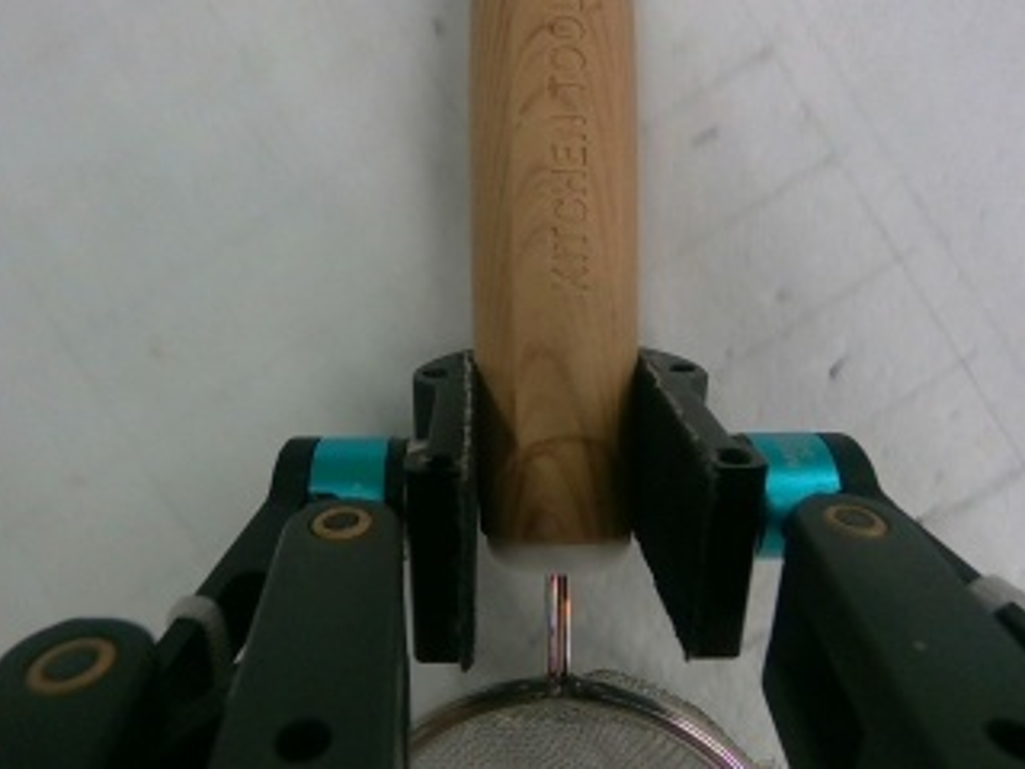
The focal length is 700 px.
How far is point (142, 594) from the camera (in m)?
0.11
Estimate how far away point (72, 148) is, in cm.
10.9
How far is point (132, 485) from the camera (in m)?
0.11
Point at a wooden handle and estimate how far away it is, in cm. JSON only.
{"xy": [552, 56], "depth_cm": 8.5}
